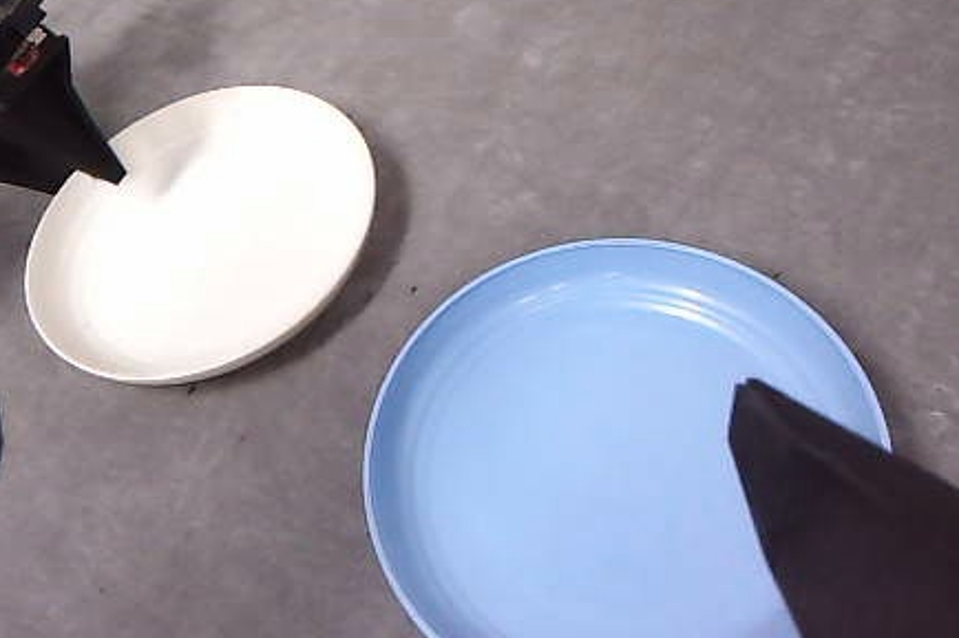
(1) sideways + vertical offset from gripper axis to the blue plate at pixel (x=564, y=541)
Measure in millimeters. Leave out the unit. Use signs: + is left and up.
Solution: (-78, -204)
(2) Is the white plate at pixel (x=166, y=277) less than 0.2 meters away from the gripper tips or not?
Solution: No.
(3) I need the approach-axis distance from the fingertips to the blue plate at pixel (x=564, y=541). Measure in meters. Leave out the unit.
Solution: 0.209
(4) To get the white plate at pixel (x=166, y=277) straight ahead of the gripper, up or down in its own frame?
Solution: down
